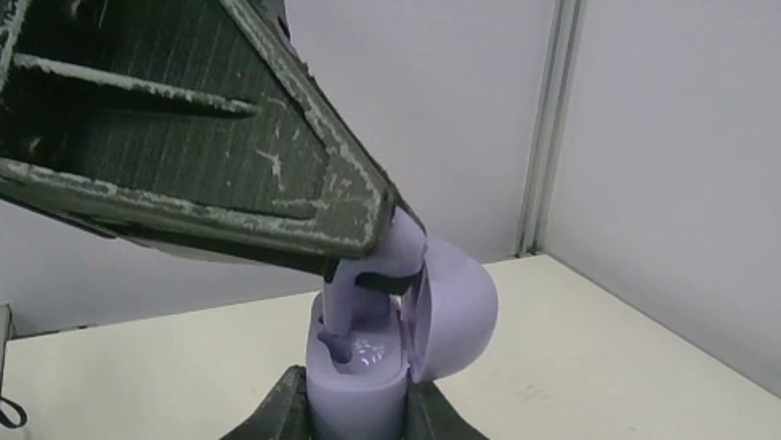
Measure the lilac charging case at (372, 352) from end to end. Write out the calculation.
Actual span: about 4.6 cm
Edge pixels: (313, 422), (460, 250)
Span in pixels = sqrt((460 - 313)^2 + (422 - 250)^2) = 226 px
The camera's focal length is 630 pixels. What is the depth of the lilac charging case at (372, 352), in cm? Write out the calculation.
Distance from the camera = focal length * actual span / span in pixels = 630 * 4.6 / 226 = 12.8 cm
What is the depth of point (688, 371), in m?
0.648
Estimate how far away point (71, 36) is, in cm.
12.6
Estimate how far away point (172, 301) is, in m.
0.803
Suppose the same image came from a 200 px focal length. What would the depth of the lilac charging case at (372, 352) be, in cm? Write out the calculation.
Distance from the camera = focal length * actual span / span in pixels = 200 * 4.6 / 226 = 4.1 cm
